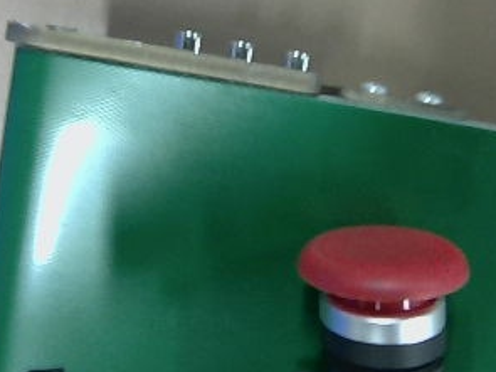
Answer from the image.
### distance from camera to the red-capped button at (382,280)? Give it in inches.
7.4 in or so.

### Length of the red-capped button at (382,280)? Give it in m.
Roughly 0.043 m at its longest.

